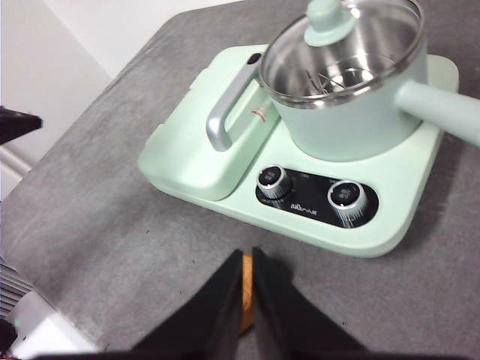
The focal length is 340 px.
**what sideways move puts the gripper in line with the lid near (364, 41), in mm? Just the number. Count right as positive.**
+113

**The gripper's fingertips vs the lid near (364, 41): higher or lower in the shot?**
lower

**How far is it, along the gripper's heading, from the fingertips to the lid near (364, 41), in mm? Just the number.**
249

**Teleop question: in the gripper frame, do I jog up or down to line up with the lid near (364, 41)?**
up

